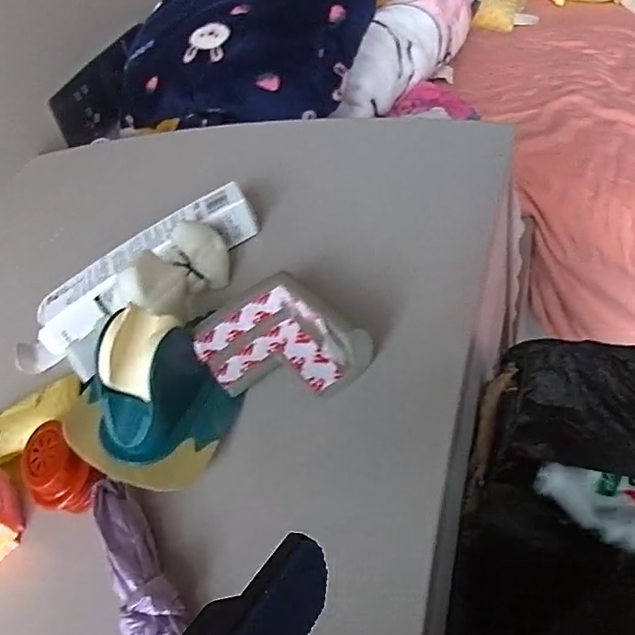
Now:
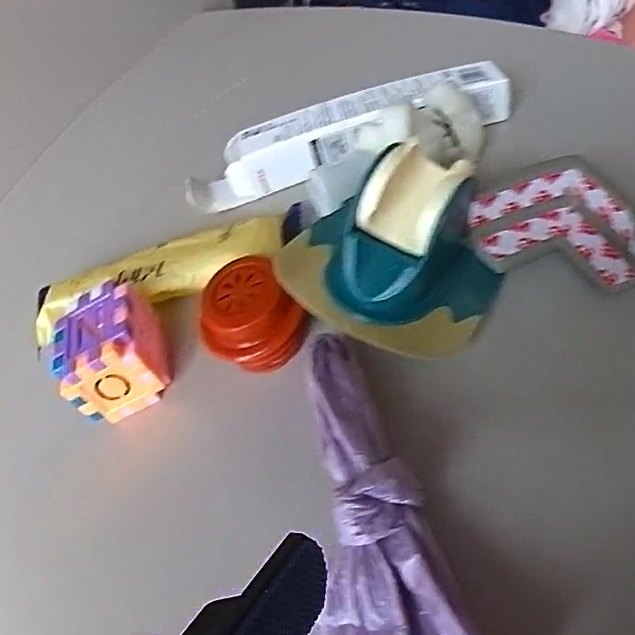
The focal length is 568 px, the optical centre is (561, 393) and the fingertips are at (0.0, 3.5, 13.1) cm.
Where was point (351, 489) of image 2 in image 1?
[127, 607]
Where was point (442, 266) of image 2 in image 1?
[184, 402]
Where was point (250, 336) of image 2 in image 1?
[59, 488]
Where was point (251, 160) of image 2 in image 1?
[54, 323]
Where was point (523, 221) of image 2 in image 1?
[248, 344]
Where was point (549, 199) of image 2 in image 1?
[269, 317]
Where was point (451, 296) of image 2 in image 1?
[194, 427]
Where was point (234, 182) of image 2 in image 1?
[47, 344]
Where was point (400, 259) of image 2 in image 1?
[141, 407]
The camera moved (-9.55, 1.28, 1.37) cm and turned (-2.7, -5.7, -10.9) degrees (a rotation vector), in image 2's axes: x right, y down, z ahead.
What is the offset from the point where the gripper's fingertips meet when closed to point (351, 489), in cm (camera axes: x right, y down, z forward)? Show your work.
Match in image 1: (127, 607)
Lens distortion: too large to triangulate
Estimated depth ≈ 16.1 cm
Right of the camera ≈ -6.3 cm
Down from the camera ≈ 2.9 cm
From the fingertips = (right, down, depth) - fingertips = (-6.3, 2.9, 16.1) - (0.0, 3.5, 13.1) = (-6.3, -0.6, 3.0) cm
Would the fingertips close on that exact spot? no
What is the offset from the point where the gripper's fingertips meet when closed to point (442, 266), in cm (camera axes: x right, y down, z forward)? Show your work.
Match in image 1: (184, 402)
Lens distortion: too large to triangulate
Estimated depth ≈ 20.4 cm
Right of the camera ≈ -4.4 cm
Down from the camera ≈ -4.7 cm
From the fingertips = (right, down, depth) - fingertips = (-4.4, -4.7, 20.4) - (0.0, 3.5, 13.1) = (-4.4, -8.2, 7.3) cm
Would the fingertips close on that exact spot? no
